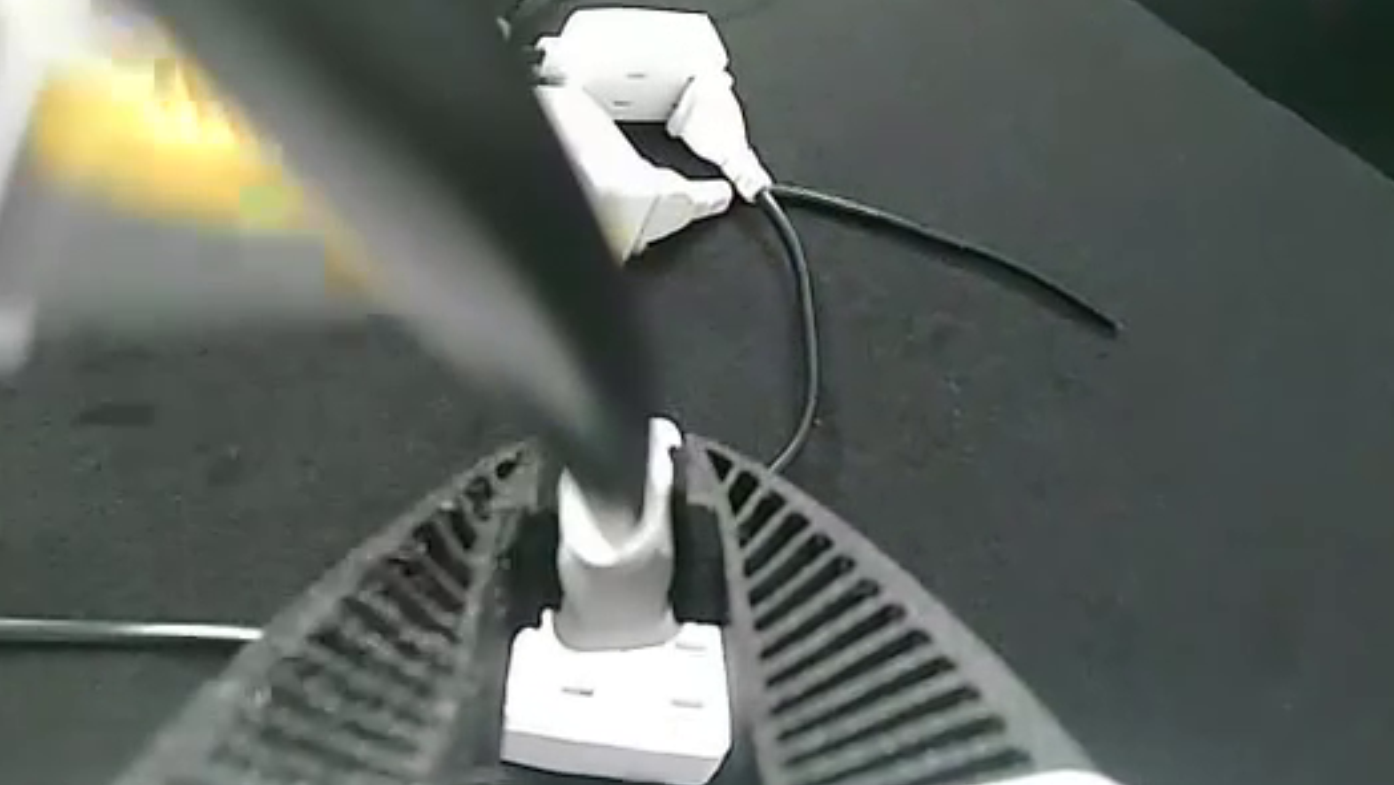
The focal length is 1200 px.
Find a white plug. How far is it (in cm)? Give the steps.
Location: (613, 549)
Edges: (561, 533), (672, 535)
Apparent size = sqrt((672 - 561)^2 + (535 - 533)^2) = 111 px
Physical size ≈ 1.1 cm
Depth = focal length * physical size / apparent size = 1200 * 1.1 / 111 = 11.9 cm
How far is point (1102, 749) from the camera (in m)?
0.269
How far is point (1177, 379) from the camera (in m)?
0.345
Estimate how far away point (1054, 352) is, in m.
0.342
